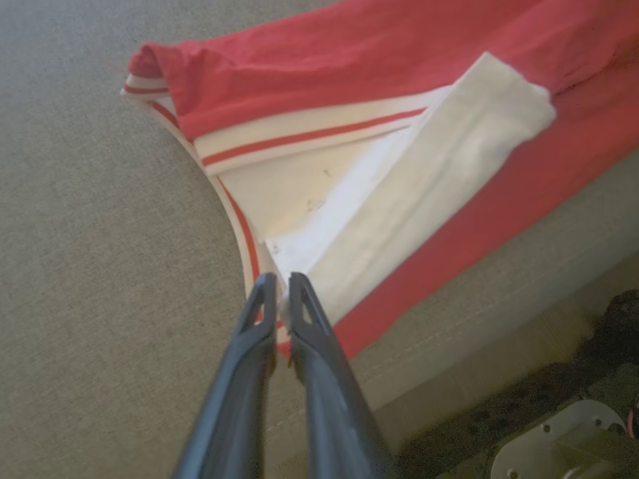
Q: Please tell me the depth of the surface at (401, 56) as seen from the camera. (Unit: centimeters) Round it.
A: About 17 centimeters.
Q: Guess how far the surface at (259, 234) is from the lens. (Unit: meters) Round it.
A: About 0.16 meters.
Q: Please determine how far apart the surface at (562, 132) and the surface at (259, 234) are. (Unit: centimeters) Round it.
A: About 17 centimeters.
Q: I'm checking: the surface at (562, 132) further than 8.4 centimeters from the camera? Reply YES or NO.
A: YES.
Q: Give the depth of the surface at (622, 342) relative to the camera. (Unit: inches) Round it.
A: About 18 inches.
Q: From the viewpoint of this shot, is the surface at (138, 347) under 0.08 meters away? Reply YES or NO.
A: NO.
